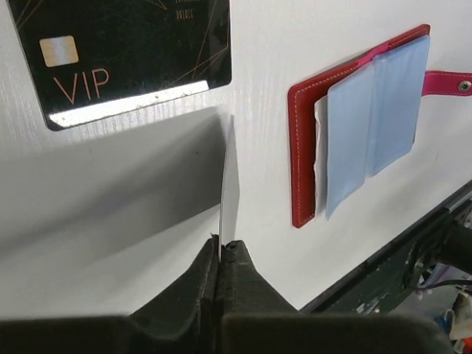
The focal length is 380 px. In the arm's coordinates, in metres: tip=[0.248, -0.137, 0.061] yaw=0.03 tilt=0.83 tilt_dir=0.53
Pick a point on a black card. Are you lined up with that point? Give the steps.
Black card: pixel (120, 39)
Going straight down, the gripper lands at: (161, 203)
Offset right in the image ~ -0.010 m
Offset up in the image ~ 0.074 m
Image right, in the arm's axes = (cos(yaw), sin(yaw)) = (cos(0.03), sin(0.03)) = (1.000, 0.030)
Image up, in the arm's axes = (-sin(yaw), cos(yaw)) = (-0.030, 1.000)
Move = offset right * image right + offset up * image up = -0.010 * (1.000, 0.030) + 0.074 * (-0.030, 1.000) = (-0.012, 0.074) m
New position = tip + move = (0.248, -0.137) + (-0.012, 0.074) = (0.236, -0.063) m
Length of the move = sqrt((-0.012)**2 + 0.074**2) = 0.075 m
Lined up (within 0.02 m)? 0.075 >= 0.02, so no
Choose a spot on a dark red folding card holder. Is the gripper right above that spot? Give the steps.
Dark red folding card holder: pixel (304, 94)
Going straight down, the gripper lands at: (161, 203)
Offset right in the image ~ 0.096 m
Offset up in the image ~ 0.036 m
Image right, in the arm's axes = (cos(yaw), sin(yaw)) = (cos(0.03), sin(0.03)) = (1.000, 0.030)
Image up, in the arm's axes = (-sin(yaw), cos(yaw)) = (-0.030, 1.000)
Move = offset right * image right + offset up * image up = 0.096 * (1.000, 0.030) + 0.036 * (-0.030, 1.000) = (0.095, 0.039) m
New position = tip + move = (0.248, -0.137) + (0.095, 0.039) = (0.343, -0.098) m
Length of the move = sqrt(0.095**2 + 0.039**2) = 0.103 m
Lined up (within 0.02 m)? 0.103 >= 0.02, so no
